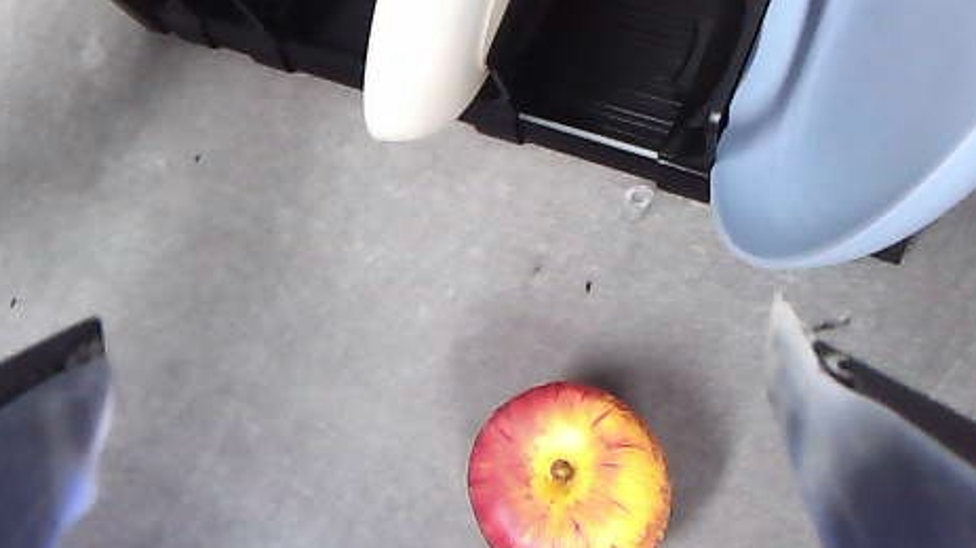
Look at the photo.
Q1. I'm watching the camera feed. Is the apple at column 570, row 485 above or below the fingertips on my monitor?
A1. below

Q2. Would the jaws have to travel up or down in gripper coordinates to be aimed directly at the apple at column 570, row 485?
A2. down

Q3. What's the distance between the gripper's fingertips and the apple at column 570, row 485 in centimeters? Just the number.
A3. 21.5

